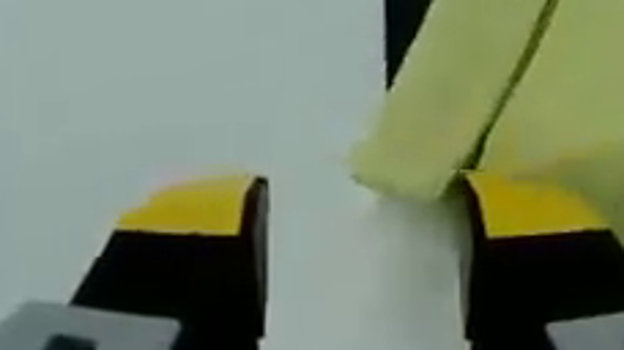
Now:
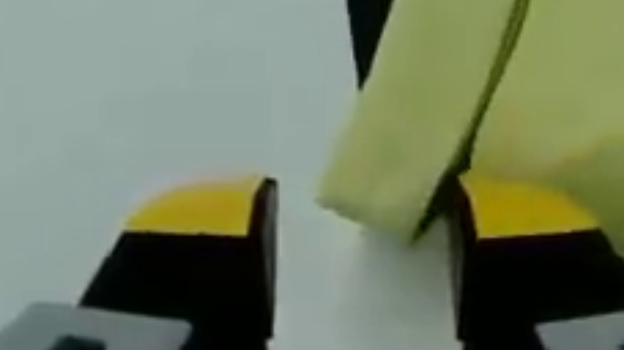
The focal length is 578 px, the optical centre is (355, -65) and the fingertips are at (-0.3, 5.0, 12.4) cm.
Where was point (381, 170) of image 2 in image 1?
[404, 157]
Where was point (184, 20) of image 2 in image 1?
[217, 6]
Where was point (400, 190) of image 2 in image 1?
[419, 176]
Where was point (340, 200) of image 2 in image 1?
[366, 177]
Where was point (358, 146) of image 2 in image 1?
[384, 135]
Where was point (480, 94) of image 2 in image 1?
[495, 101]
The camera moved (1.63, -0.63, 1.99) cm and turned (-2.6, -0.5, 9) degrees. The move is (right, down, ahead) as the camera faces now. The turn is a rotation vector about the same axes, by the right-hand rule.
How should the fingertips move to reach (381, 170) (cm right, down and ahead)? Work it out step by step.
In image 1: (404, 157)
Lens distortion: large, but it mostly cancels out here
With the camera's turn undone = (404, 157) rotated by (2.6, 0.5, -9) degrees = (440, 117)
Shift in x = 440 − 381 = 59 px
Pixels from centre = 440 − 355 = 85 px
Depth = (focal length × move right − pixels from centre × move ahead) ÷ shift = (578 × 1.63 − 85 × 1.99) ÷ 59 = (942.14 − 169.15) ÷ 59 = 772.99 ÷ 59 = 13.1 cm
Right of the camera ≈ 0.6 cm
Down from the camera ≈ 5.7 cm
From the fingertips = (right, down, depth) − fingertips = (0.6, 5.7, 13.1) − (-0.3, 5.0, 12.4) = (0.9, 0.7, 0.7) cm
Between the fingers? maybe
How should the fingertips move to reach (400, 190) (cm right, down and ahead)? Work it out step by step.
In image 1: (419, 176)
Lens distortion: large, but it mostly cancels out here
With the camera's turn undone = (419, 176) rotated by (2.6, 0.5, -9) degrees = (457, 133)
Shift in x = 457 − 400 = 57 px
Pixels from centre = 457 − 355 = 102 px
Depth = (focal length × move right − pixels from centre × move ahead) ÷ shift = (578 × 1.63 − 102 × 1.99) ÷ 57 = (942.14 − 202.98) ÷ 57 = 739.16 ÷ 57 = 13.0 cm
Right of the camera ≈ 1.1 cm
Down from the camera ≈ 6.2 cm
From the fingertips = (right, down, depth) − fingertips = (1.1, 6.2, 13.0) − (-0.3, 5.0, 12.4) = (1.4, 1.2, 0.6) cm
Between the fingers? maybe
